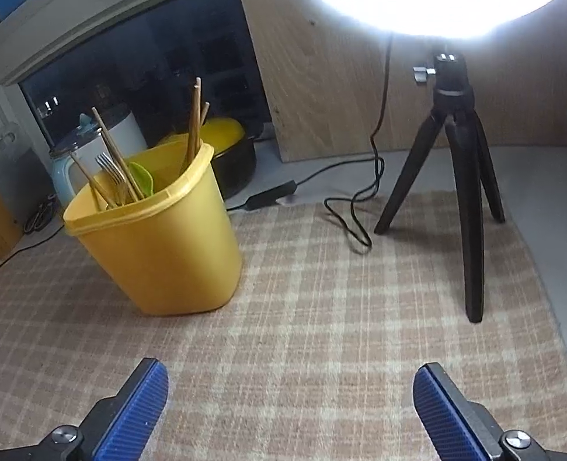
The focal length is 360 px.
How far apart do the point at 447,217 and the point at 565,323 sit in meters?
0.177

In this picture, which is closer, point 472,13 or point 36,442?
point 472,13

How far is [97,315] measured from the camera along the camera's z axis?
1.271ft

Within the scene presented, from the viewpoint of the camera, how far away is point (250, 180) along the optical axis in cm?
54.2

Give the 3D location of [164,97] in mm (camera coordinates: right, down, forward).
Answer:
(-233, -267, 655)

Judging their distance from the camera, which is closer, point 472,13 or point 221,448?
point 472,13

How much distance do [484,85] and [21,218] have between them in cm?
94.6

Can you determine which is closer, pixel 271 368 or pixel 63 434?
pixel 63 434

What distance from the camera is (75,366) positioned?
12.97 inches

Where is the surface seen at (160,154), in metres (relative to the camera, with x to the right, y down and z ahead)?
(-0.125, -0.079, 0.348)

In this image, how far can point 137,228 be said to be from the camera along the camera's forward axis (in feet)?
0.889

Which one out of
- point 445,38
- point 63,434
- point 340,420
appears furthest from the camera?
point 340,420

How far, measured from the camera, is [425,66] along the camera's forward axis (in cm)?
23.4

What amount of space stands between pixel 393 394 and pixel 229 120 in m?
0.436

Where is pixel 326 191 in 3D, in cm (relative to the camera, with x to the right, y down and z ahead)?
(5.5, -5.1, 46.8)

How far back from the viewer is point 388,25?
0.222 m

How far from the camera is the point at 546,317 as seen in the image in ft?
0.773

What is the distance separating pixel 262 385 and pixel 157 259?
0.138 m

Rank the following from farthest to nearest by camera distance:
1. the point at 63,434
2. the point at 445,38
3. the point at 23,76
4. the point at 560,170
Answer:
the point at 23,76 → the point at 560,170 → the point at 445,38 → the point at 63,434

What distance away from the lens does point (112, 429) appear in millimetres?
71

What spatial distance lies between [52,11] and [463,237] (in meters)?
0.748

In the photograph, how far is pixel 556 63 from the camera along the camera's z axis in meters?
0.372

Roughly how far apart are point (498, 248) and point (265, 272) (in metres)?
0.243
